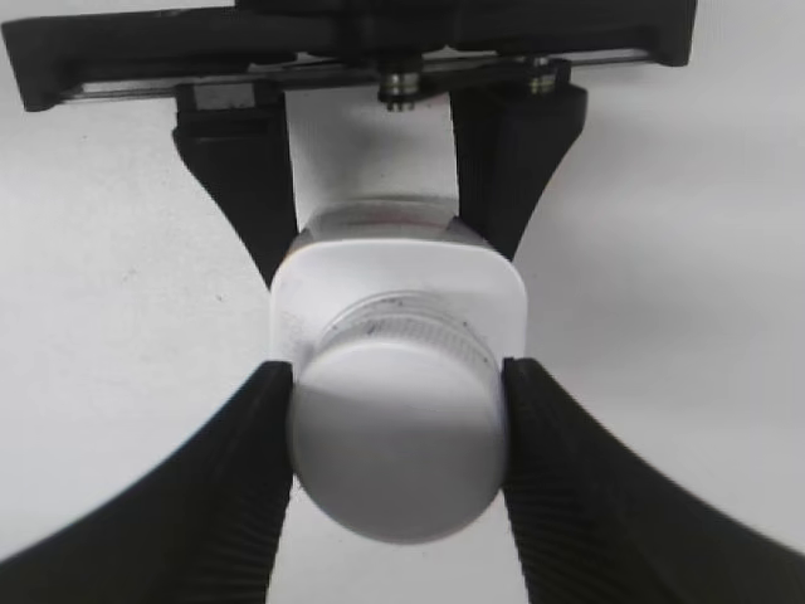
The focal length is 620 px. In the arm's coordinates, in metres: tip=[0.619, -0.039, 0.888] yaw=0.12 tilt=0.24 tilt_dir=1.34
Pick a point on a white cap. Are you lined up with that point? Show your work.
White cap: pixel (396, 447)
Spot straight below the gripper: (399, 408)
Gap right in the image ≈ -0.003 m
Gap up in the image ≈ 0.005 m (measured in the arm's xy plane; from this camera angle, the point appears below the landing spot)
Image right, in the arm's axes = (cos(yaw), sin(yaw)) = (cos(0.12), sin(0.12)) = (0.993, 0.120)
Image up, in the arm's axes = (-sin(yaw), cos(yaw)) = (-0.120, 0.993)
Move = gap right · image right + gap up · image up = -0.003 · (0.993, 0.120) + 0.005 · (-0.120, 0.993) = (-0.004, 0.005) m
Goal = tip + move = (0.619, -0.039) + (-0.004, 0.005) = (0.615, -0.034) m
Length of the move = √((-0.004)² + 0.005²) = 0.006 m
Lined up (within 0.02 m)? 0.006 < 0.02, so yes
